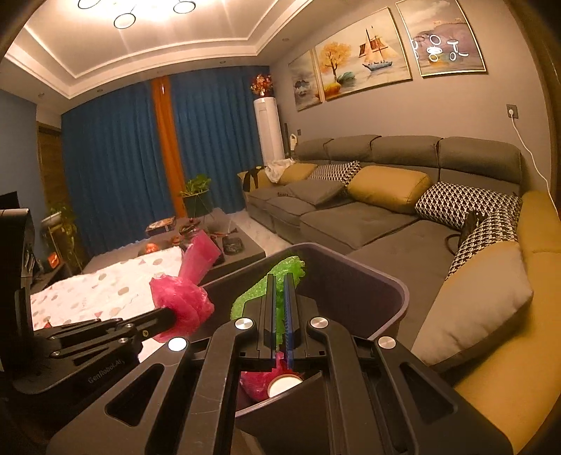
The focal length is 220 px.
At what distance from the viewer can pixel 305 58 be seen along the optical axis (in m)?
2.21

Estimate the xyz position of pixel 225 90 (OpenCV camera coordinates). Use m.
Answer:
(-0.856, -2.209, 2.869)

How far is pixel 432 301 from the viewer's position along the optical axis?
526 mm

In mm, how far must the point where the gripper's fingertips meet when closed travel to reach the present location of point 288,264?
19

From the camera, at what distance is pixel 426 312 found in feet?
1.62

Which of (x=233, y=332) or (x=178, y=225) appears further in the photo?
(x=178, y=225)

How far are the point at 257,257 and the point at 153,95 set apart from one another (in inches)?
122.89

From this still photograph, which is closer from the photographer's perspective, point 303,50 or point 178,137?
point 303,50

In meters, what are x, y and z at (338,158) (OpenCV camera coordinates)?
(0.622, -0.741, 2.131)

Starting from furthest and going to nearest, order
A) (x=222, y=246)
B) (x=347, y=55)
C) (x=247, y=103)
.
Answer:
(x=247, y=103), (x=347, y=55), (x=222, y=246)

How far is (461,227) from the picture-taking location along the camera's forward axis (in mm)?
824

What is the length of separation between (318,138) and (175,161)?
206.3cm

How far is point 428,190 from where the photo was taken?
1.10 meters

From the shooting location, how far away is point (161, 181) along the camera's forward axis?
2.81m

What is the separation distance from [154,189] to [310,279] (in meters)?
3.15

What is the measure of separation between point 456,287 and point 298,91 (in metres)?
3.06

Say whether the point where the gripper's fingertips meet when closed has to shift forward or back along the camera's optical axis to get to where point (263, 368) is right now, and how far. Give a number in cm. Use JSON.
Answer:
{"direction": "back", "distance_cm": 6.1}

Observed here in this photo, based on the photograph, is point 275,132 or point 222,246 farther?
point 275,132

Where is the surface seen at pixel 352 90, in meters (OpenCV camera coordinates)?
(0.759, -1.441, 1.826)

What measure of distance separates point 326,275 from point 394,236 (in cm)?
85.1

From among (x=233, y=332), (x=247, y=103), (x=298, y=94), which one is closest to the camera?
(x=233, y=332)

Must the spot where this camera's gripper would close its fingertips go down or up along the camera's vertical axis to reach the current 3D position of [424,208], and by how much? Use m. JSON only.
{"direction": "up", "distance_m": 0.156}

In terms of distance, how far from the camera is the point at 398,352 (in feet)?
0.19

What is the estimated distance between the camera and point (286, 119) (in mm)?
3160

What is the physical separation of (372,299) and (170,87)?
11.984 feet

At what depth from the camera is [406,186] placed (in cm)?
122.1

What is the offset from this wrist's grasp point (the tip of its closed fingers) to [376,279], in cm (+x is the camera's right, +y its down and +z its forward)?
(10.8, 2.0, 9.4)
